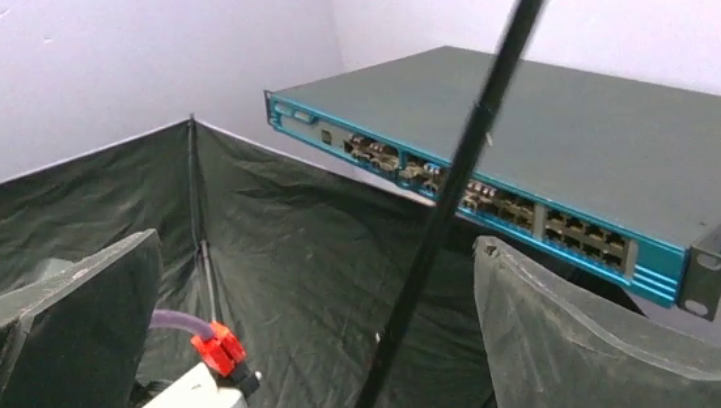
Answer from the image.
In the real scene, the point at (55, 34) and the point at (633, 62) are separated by 65.1 centimetres, point to point.
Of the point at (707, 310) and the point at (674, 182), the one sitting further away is the point at (674, 182).
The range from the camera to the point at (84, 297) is 10.3 centimetres.
